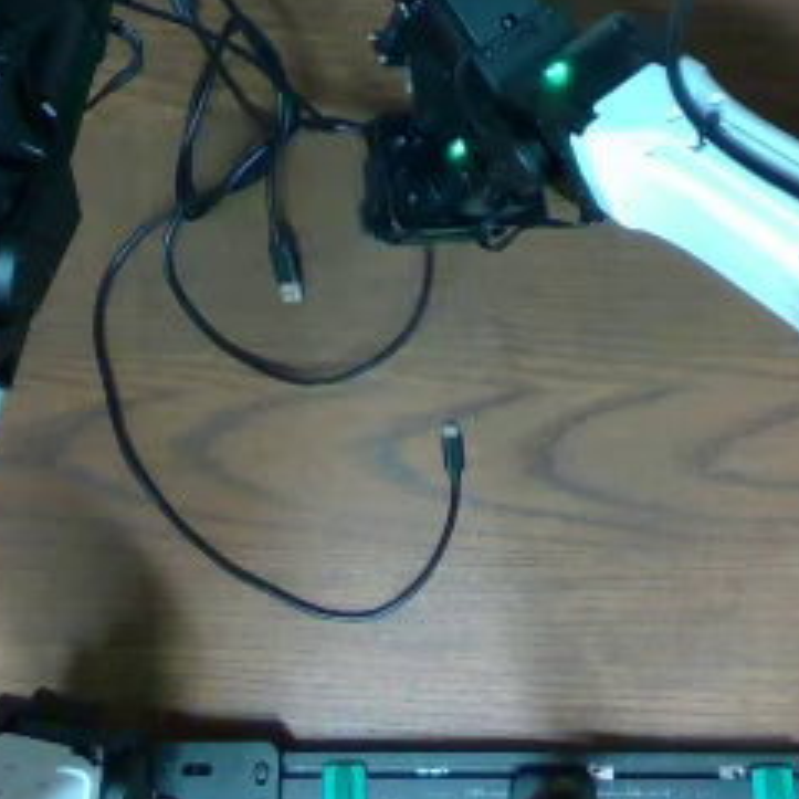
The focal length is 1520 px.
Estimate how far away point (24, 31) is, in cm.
46.5
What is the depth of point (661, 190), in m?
0.604
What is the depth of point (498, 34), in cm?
70.6
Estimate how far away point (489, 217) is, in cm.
82.0
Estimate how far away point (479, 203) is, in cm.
78.7
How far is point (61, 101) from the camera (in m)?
0.488
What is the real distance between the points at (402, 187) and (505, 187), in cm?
6.2
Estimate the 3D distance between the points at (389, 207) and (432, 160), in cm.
3.3
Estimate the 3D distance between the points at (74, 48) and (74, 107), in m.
0.021
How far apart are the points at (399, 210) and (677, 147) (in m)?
0.227
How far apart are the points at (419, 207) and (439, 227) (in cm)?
1.5
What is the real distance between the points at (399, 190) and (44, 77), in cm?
33.1
